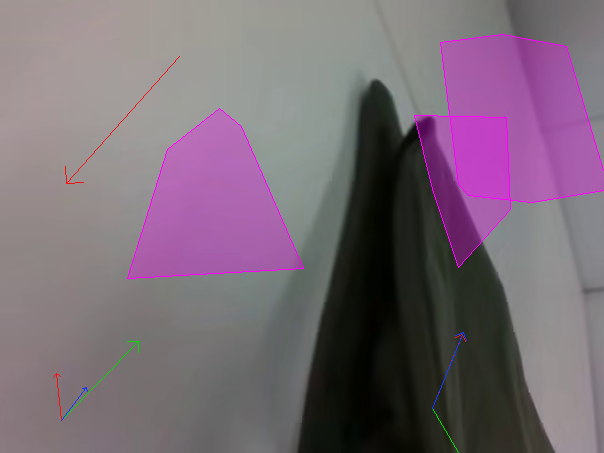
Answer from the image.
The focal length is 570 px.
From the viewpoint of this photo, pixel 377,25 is thirty-three centimetres away.
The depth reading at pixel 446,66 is forty-six centimetres.
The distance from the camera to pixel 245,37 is twenty centimetres.
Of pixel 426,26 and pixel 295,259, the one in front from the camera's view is pixel 295,259.
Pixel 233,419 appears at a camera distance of sixteen centimetres.
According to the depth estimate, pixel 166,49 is sixteen centimetres from the camera.
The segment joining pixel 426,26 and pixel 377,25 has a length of eleven centimetres.
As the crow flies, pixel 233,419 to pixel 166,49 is ten centimetres.
